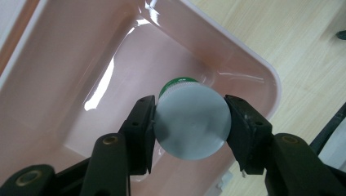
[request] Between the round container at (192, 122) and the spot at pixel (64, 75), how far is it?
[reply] The distance is about 7.6 in.
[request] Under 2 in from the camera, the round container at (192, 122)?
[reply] No.
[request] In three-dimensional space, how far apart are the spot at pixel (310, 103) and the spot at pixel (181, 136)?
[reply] ~10.6 in
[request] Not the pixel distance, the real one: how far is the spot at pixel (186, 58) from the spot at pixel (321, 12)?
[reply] 7.6 in or so.
